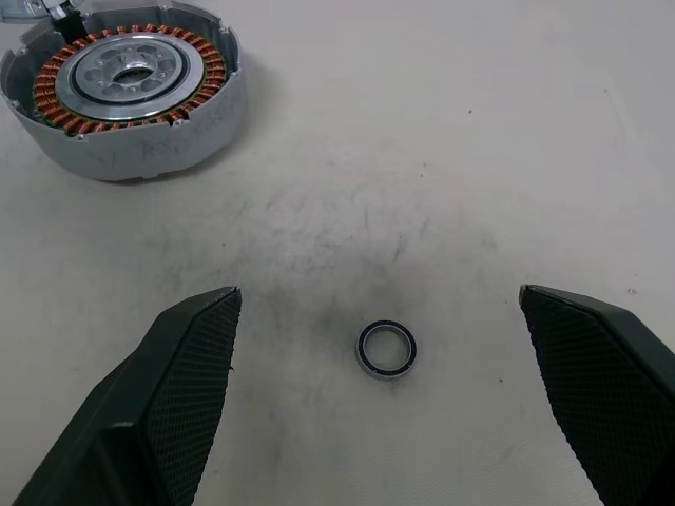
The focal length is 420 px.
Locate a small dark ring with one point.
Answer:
(385,350)

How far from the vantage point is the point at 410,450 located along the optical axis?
123 millimetres

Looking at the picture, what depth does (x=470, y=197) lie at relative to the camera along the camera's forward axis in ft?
0.564

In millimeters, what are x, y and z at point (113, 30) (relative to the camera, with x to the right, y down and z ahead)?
(-102, -104, 191)

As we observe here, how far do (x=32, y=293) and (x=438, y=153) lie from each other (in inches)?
6.51

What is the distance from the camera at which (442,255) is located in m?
0.158

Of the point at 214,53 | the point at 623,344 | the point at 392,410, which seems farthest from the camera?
the point at 214,53

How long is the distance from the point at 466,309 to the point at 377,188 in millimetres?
61

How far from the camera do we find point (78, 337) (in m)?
0.133

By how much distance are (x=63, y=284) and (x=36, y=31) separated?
0.115 meters

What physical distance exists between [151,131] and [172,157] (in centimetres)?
1.4

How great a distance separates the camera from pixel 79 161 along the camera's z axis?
0.160 meters

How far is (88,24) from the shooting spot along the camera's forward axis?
18.7 centimetres

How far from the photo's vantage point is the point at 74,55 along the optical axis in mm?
176

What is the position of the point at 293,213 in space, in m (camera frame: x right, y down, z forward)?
(-0.015, -0.016, 0.164)

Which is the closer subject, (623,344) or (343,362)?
(623,344)

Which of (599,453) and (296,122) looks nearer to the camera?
(599,453)

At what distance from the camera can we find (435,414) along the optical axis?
12.8 cm
